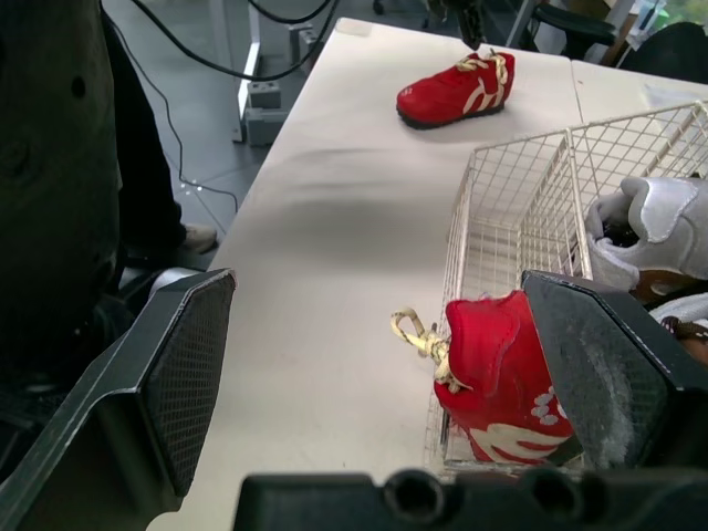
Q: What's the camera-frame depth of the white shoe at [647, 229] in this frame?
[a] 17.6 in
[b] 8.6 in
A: [b]
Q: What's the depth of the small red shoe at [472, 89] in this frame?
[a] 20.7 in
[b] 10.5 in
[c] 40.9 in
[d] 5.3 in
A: [a]
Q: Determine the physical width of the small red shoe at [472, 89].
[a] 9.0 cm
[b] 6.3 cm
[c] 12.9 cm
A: [b]
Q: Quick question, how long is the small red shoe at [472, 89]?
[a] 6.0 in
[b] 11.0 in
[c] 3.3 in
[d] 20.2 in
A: [a]
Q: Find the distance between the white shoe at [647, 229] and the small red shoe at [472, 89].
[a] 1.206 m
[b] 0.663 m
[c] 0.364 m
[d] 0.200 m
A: [c]
